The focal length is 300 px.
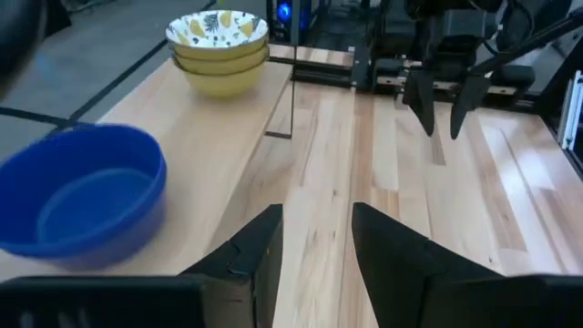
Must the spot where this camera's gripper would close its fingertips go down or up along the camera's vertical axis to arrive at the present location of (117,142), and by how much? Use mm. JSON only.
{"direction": "up", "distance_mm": 42}

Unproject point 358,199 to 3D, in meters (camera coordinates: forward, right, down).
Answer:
(0.479, 0.105, 0.053)

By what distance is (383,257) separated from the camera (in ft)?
0.259

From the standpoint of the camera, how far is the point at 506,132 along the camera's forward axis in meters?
0.618

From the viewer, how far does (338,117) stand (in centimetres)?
63.3

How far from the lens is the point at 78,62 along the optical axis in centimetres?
244.7

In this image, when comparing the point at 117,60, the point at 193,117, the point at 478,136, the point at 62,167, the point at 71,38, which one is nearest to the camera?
the point at 62,167

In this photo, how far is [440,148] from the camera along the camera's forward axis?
575 mm

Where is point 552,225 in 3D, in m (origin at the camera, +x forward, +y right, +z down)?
(0.454, 0.403, 0.091)

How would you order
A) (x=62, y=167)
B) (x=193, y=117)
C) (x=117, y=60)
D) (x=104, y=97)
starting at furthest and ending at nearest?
(x=117, y=60), (x=104, y=97), (x=193, y=117), (x=62, y=167)

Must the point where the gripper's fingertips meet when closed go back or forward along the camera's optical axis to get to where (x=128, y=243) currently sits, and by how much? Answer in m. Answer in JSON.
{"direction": "forward", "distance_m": 0.115}

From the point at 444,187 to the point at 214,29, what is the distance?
44.1 cm

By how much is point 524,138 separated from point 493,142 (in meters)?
0.073

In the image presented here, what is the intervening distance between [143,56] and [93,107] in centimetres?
74.8

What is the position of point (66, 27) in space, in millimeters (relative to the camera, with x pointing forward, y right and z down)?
(2869, -2240, -1371)

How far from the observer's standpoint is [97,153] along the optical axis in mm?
277

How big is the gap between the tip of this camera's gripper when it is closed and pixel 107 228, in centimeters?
16.4

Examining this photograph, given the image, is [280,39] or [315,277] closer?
[315,277]

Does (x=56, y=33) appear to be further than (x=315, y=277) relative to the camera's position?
Yes

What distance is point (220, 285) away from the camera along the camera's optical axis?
0.041 meters

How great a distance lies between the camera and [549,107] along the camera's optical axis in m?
0.644

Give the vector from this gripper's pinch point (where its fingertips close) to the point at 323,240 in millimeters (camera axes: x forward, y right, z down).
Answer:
(314, 33, 87)

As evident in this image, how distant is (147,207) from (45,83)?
2745mm

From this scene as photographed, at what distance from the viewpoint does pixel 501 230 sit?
1.457 feet

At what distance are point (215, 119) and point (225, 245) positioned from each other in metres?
0.318

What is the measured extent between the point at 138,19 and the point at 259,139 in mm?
3573

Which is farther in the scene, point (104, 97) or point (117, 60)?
point (117, 60)
